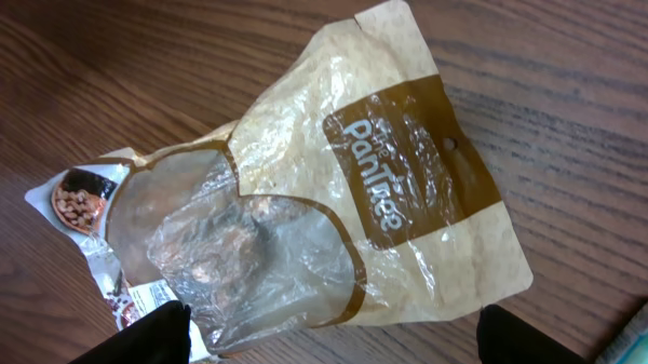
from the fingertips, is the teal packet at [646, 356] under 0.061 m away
No
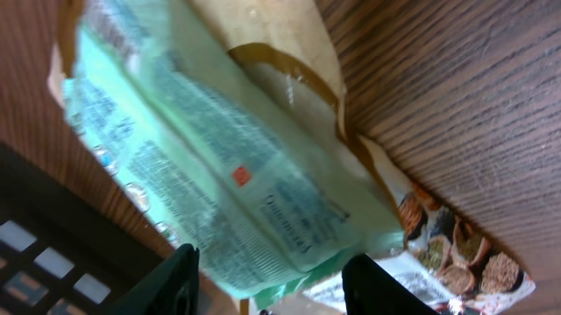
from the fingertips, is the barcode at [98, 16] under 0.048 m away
No
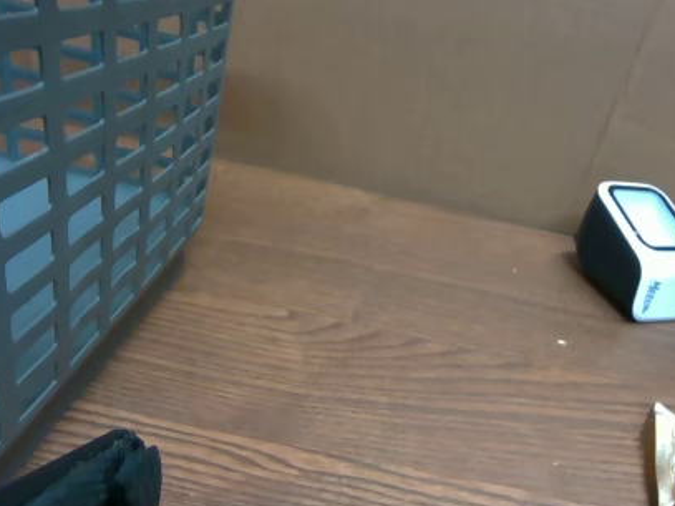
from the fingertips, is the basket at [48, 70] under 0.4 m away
Yes
